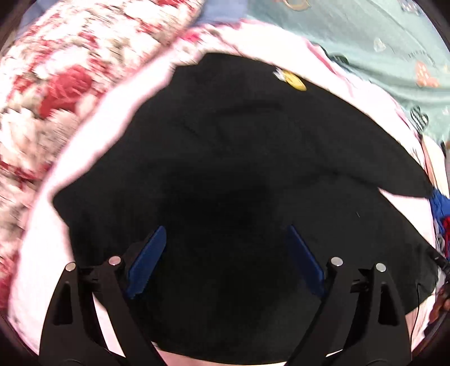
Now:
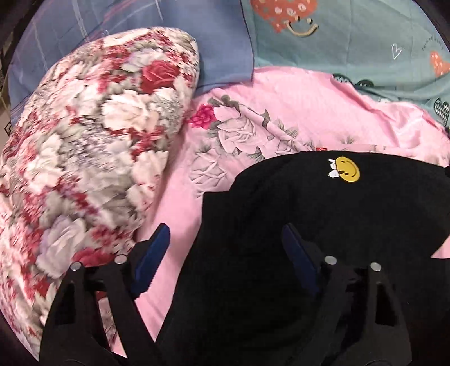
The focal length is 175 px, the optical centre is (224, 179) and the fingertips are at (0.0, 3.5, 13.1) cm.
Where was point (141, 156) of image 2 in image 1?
[140, 34]
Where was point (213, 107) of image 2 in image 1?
[201, 34]
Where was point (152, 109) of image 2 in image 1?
[159, 14]
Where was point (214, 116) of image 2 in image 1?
[200, 38]
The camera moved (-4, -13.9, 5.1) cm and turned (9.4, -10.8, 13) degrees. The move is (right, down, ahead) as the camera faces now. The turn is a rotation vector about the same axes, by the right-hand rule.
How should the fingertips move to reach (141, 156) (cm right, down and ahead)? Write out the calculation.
Same point in image 1: (140, 34)
Lens distortion: too large to triangulate
Depth ≈ 19.0 cm
Right of the camera ≈ -9.9 cm
Down from the camera ≈ -2.8 cm
Offset = (right, down, depth) − fingertips = (-9.9, -2.8, 19.0) − (0.0, 3.5, 13.1) = (-9.9, -6.3, 5.9) cm
Between the fingers? no
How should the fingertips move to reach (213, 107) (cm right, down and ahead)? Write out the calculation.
Same point in image 1: (201, 34)
Lens distortion: too large to triangulate
Depth ≈ 31.9 cm
Right of the camera ≈ -2.2 cm
Down from the camera ≈ -14.0 cm
Offset = (right, down, depth) − fingertips = (-2.2, -14.0, 31.9) − (0.0, 3.5, 13.1) = (-2.2, -17.5, 18.8) cm
Between the fingers? no
